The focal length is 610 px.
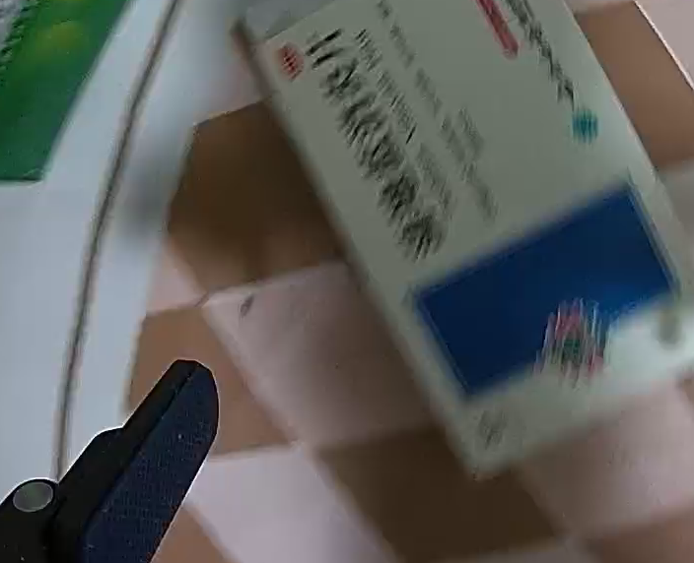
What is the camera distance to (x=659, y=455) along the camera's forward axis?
152 mm

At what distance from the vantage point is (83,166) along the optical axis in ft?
0.555

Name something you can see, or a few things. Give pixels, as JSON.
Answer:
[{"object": "blue box", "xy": [477, 177]}]

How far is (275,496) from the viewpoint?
0.176m

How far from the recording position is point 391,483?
0.557 feet

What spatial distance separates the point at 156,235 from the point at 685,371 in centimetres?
15.2

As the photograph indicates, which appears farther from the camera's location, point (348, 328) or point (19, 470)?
point (19, 470)

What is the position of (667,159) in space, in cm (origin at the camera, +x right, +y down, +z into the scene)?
(8.1, -3.0, 13.6)

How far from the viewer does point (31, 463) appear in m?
0.193

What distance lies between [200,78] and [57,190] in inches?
2.27

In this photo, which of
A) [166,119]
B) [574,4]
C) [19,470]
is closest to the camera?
[574,4]

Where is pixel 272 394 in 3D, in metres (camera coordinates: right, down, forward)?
(-0.021, 0.032, 0.169)

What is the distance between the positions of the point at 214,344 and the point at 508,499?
0.094m

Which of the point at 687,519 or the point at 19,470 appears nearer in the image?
the point at 687,519

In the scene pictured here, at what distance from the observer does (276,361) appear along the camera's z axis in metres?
0.168

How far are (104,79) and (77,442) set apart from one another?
11.4 cm

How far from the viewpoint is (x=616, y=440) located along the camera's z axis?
0.503 ft

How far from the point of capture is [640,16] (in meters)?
0.131
